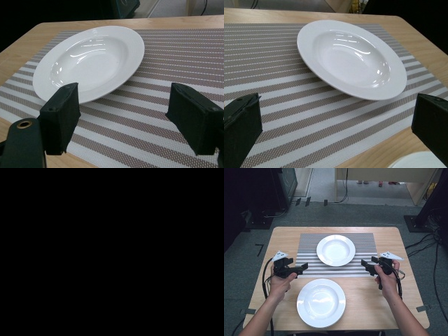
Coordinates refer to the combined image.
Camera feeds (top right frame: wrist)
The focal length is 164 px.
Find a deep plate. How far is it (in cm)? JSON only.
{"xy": [351, 58], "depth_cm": 34.1}
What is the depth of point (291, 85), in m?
0.25
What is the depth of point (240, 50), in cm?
26.9
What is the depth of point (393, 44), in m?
0.45
